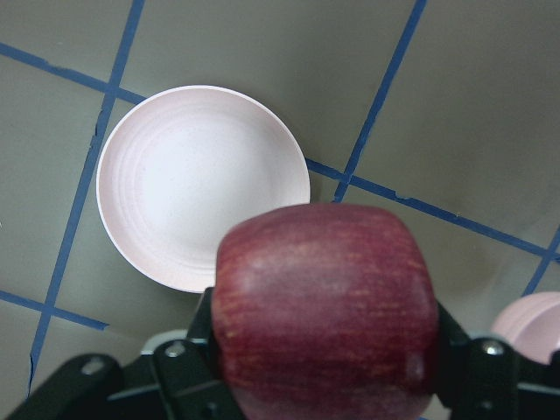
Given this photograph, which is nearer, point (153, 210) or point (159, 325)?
point (153, 210)

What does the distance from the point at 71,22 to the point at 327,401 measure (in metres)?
0.394

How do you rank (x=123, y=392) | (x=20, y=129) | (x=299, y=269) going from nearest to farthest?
(x=123, y=392)
(x=299, y=269)
(x=20, y=129)

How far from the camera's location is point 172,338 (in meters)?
0.117

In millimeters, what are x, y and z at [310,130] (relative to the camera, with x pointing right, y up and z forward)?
(22, 76, 402)

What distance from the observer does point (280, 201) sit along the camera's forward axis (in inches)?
16.07

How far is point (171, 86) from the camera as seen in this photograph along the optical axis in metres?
0.385

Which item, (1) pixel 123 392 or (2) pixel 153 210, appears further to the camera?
(2) pixel 153 210

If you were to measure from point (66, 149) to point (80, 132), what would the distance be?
22 millimetres

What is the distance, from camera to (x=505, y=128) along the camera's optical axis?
41.4 cm

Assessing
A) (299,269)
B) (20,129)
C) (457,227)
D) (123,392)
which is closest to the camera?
(123,392)

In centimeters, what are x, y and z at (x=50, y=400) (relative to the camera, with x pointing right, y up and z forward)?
(-5.3, -4.3, 9.1)

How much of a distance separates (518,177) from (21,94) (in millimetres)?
495

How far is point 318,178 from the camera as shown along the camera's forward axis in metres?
0.413

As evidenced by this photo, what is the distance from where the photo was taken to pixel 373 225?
0.136 m

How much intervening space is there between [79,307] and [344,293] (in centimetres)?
39.5

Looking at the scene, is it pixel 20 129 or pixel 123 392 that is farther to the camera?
pixel 20 129

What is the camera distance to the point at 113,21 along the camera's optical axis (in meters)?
0.369

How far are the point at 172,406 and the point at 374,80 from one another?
366 millimetres

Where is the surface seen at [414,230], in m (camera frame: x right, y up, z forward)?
(0.134, -0.023, 0.432)

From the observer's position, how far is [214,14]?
14.71 inches

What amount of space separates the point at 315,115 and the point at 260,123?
0.187ft

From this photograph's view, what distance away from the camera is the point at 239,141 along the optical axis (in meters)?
0.393
